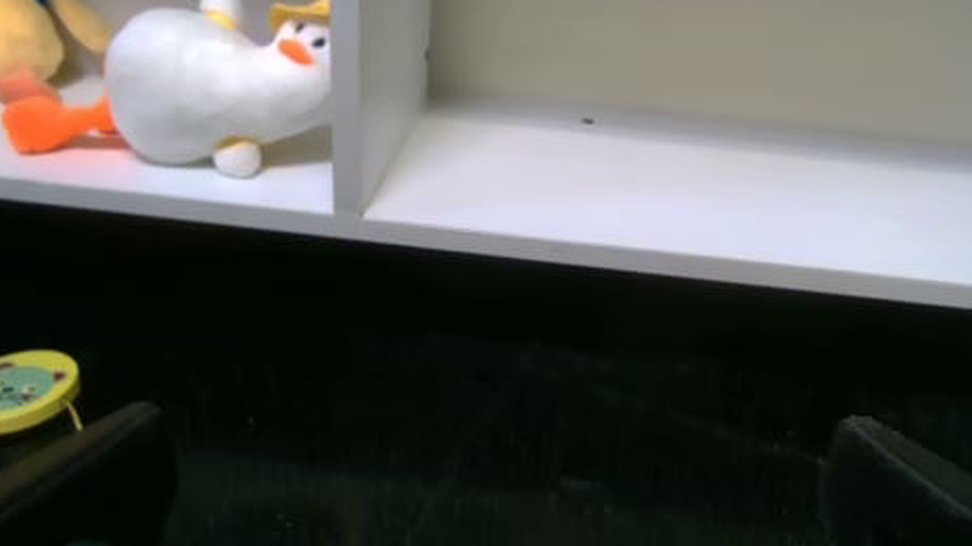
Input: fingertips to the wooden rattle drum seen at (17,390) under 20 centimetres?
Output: no
